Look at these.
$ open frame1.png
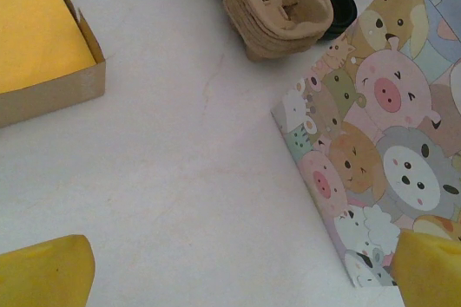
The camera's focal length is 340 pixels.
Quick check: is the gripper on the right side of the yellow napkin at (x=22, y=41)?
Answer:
yes
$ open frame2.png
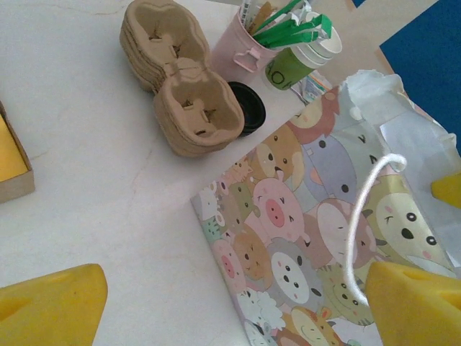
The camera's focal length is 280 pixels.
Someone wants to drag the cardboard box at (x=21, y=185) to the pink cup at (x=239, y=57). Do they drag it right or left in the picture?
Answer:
right
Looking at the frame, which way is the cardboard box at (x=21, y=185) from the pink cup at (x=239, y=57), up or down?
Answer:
down
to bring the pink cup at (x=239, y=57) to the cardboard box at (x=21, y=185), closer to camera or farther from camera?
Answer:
closer
